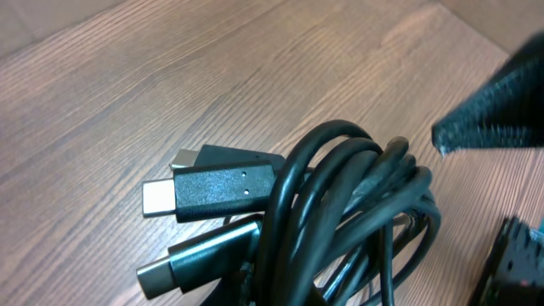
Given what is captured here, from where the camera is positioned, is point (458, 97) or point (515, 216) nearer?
point (515, 216)

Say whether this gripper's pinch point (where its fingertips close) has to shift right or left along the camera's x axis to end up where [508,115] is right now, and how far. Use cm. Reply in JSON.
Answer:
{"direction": "right", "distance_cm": 13.0}

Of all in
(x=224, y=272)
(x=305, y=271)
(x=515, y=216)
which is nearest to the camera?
(x=305, y=271)

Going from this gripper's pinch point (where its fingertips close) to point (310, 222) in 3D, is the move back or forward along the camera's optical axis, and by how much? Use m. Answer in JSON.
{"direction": "back", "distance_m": 0.017}

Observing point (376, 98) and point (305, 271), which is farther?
point (376, 98)

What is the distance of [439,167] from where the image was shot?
0.48 meters

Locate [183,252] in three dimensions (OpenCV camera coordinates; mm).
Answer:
(-29, 32, 90)

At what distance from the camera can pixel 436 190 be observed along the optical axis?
463 millimetres

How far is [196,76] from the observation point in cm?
45.5

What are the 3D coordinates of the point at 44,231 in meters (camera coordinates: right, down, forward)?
(-0.275, 0.094, 0.329)

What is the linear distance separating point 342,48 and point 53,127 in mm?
505

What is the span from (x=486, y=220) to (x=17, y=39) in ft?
2.59

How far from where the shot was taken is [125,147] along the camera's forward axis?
387 millimetres

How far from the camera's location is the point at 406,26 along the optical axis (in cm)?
61.6

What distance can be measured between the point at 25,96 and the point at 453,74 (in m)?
0.77

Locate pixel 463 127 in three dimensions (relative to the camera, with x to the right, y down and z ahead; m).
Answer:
(0.104, -0.014, 0.150)

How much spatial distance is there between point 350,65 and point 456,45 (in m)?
0.30

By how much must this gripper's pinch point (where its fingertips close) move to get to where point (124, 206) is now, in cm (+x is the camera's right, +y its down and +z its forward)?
(-19.2, 3.5, 26.3)

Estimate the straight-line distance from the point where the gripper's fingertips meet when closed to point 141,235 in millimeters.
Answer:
311

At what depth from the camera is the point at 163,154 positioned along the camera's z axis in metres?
0.40

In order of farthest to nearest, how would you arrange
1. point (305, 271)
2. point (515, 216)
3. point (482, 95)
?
point (515, 216) > point (482, 95) > point (305, 271)

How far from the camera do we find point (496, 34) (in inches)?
25.38

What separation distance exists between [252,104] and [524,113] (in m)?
0.35

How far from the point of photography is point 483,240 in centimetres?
44.4

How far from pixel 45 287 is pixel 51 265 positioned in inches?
0.91

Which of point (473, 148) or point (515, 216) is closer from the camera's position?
point (473, 148)

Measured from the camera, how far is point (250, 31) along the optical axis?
20.30 inches
